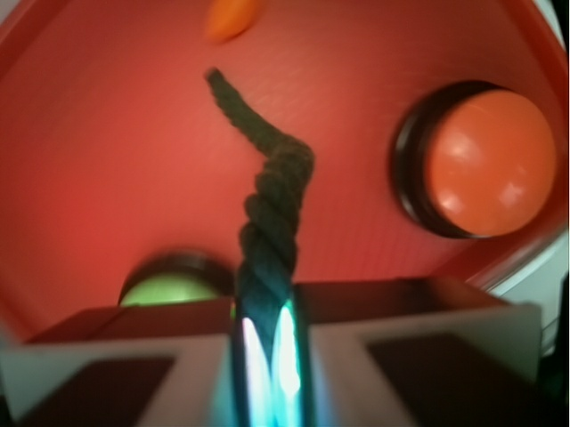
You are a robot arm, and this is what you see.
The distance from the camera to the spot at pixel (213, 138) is 17.4 cm.
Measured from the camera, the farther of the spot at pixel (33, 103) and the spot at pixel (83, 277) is the spot at pixel (83, 277).
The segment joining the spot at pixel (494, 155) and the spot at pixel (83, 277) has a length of 25.6 cm.
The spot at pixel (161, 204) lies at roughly 18.4 cm from the camera.
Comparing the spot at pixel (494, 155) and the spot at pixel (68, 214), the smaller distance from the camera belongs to the spot at pixel (494, 155).
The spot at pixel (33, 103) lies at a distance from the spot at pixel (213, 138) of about 11.7 cm.
